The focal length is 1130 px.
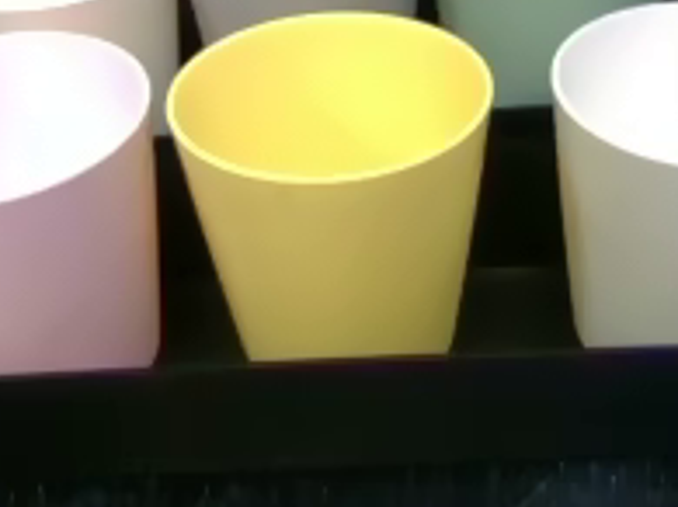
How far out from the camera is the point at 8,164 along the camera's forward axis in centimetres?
29.6

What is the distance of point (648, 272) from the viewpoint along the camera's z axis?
25.1 cm

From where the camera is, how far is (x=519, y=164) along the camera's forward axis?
0.320 m

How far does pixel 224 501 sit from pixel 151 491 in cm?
1.9

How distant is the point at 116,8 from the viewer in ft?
1.051

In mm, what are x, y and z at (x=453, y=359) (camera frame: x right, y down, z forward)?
(26, 23, 253)

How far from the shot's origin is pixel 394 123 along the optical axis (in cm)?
28.9

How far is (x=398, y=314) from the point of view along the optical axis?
267 mm

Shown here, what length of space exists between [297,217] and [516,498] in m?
0.090

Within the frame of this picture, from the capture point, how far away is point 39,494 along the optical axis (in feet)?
0.931

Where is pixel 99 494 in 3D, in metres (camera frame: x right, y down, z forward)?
(-0.058, 0.058, 0.282)

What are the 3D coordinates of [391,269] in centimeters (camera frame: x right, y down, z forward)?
(1.2, 0.3, 25.5)

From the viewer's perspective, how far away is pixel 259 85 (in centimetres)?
28.6

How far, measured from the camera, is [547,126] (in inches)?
12.41

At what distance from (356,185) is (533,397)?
0.230 ft

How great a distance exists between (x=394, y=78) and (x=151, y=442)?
0.352ft
